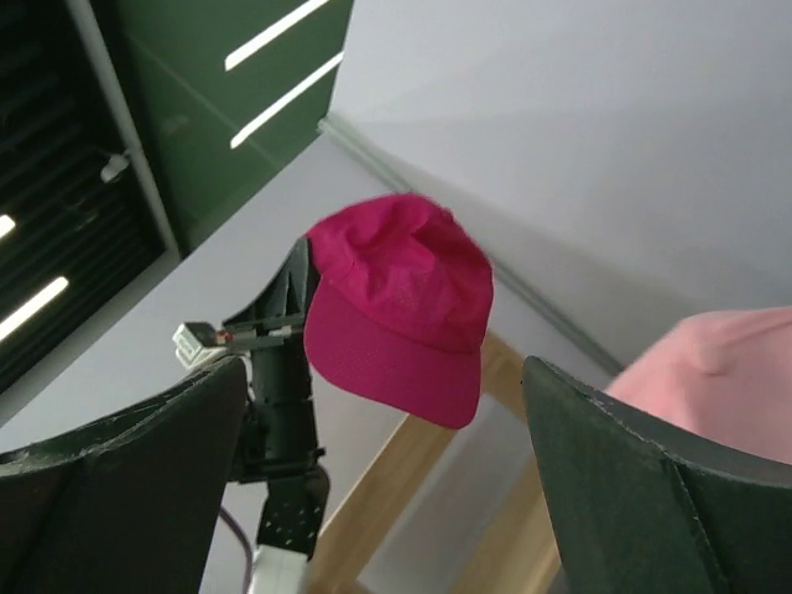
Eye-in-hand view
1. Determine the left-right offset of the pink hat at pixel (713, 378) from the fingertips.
14.4 centimetres to the right
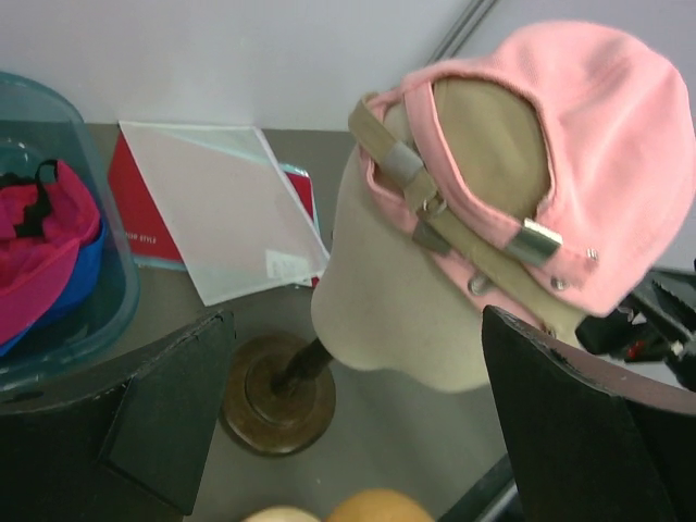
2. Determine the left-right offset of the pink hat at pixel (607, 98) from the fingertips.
12.0 centimetres to the right
